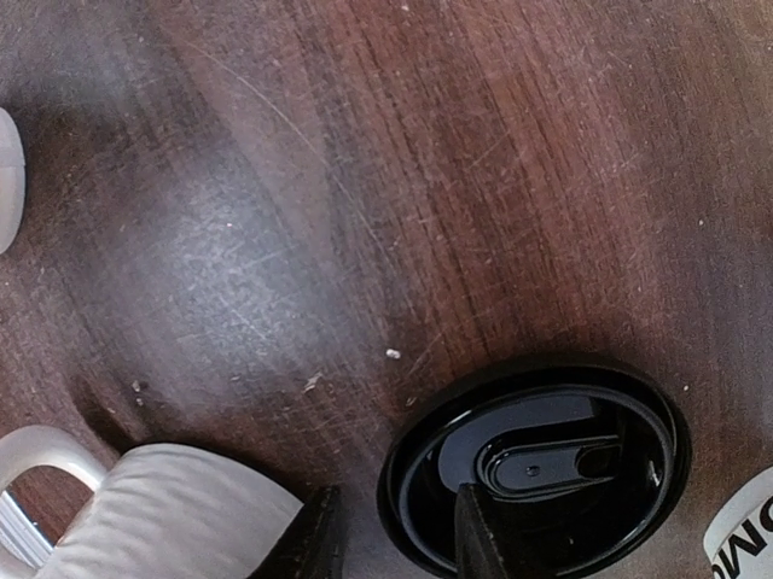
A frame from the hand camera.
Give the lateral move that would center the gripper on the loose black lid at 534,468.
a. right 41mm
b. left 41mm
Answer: a
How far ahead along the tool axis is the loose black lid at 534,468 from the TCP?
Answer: 16mm
